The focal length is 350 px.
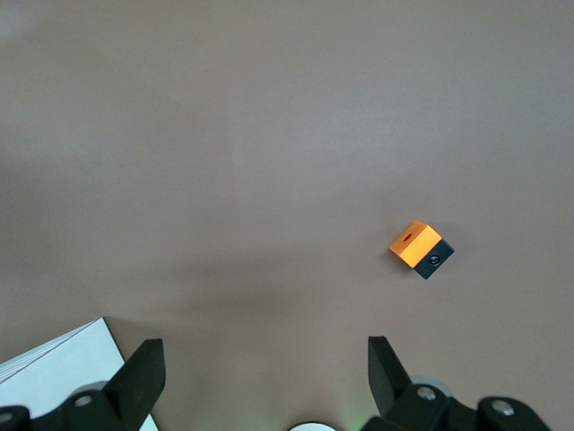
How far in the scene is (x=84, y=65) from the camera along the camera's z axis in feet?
2.131

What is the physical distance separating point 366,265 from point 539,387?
419 millimetres

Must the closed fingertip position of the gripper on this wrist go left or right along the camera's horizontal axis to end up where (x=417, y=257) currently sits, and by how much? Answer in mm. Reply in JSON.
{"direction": "right", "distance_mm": 228}

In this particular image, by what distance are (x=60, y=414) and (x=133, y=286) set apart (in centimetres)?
64.2

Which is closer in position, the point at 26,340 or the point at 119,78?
the point at 119,78

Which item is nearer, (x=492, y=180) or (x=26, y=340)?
(x=492, y=180)

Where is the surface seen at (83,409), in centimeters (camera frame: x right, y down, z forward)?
(-5.9, 5.6, 9.9)

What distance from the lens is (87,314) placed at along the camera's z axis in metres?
0.696

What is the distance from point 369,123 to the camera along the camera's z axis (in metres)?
0.640

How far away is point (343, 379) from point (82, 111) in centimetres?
72.9

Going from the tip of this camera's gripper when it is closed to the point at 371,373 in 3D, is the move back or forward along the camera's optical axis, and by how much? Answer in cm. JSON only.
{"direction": "back", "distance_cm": 2.0}

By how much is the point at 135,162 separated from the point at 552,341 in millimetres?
876

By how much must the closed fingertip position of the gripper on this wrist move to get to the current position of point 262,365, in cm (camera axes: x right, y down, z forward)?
(-4.3, 23.7, 52.9)

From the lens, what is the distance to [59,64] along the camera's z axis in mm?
651

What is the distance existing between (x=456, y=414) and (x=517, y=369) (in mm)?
737

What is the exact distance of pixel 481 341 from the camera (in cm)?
67.0

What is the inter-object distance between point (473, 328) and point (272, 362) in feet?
1.308

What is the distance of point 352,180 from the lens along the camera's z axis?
651 mm

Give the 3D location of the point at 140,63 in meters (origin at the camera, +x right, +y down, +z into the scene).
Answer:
(-0.279, -0.288, 0.645)

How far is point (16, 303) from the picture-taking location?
2.294 feet

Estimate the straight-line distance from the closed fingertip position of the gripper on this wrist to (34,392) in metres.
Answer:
0.503

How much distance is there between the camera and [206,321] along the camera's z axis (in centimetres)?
68.8

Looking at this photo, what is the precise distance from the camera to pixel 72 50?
0.648 meters

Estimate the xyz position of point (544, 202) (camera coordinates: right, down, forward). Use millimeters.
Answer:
(476, -27, 641)

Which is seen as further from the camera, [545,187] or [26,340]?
[26,340]
